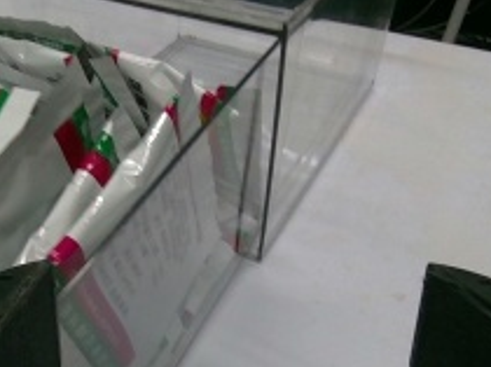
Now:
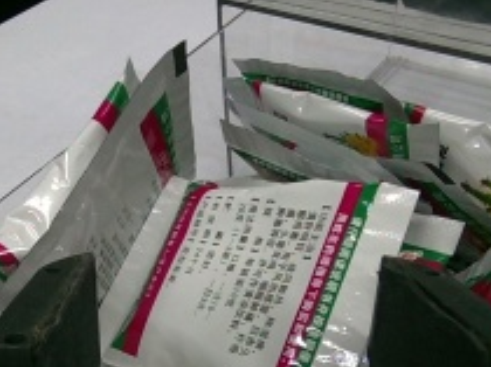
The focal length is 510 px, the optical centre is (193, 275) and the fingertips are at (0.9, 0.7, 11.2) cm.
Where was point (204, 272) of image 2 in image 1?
out of view
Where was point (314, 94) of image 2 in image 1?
[32, 42]
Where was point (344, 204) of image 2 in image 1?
out of view
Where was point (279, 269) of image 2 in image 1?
out of view
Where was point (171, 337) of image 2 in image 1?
out of view
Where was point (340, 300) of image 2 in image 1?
out of view
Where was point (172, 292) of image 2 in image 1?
out of view
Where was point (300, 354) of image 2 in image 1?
out of view
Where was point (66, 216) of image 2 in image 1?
out of view
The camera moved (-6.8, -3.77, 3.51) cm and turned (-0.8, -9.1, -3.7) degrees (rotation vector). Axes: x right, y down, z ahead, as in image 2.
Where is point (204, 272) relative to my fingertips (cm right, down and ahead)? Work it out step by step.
Match in image 1: out of view, so can't triangulate
Estimated depth ≈ 13.4 cm
Right of the camera = (x − centre x) × depth / focal length = (204 − 193) × 13.4 / 510 = 0.3 cm
Down from the camera = (y − centre y) × depth / focal length = (272 − 275) × 13.4 / 510 = -0.1 cm
Offset = (right, down, depth) − fingertips = (0.3, -0.1, 13.4) − (0.9, 0.7, 11.2) = (-0.6, -0.8, 2.2) cm
Between the fingers? no
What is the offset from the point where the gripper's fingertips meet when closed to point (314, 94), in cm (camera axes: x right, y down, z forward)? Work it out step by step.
Match in image 1: (32, 42)
Lens distortion: small
With the camera's turn undone = (32, 42) rotated by (0.8, 9.1, 3.7) degrees = (132, 34)
Disparity in x = 132 − 314 = -182 px
Pixels from centre = 132 − 193 = -61 px
Depth = (focal length × move right − pixels from centre × move ahead) / disparity = (510 × (-6.8) − (-61) × 3.51) / (-182) = (-3468 − (-214.11)) / (-182) = -3253.89 / (-182) = 17.9 cm
Right of the camera = (x − centre x) × depth / focal length = (314 − 193) × 17.9 / 510 = 4.2 cm
Down from the camera = (y − centre y) × depth / focal length = (94 − 275) × 17.9 / 510 = -6.4 cm
Offset = (right, down, depth) − fingertips = (4.2, -6.4, 17.9) − (0.9, 0.7, 11.2) = (3.3, -7.1, 6.7) cm
Between the fingers? no
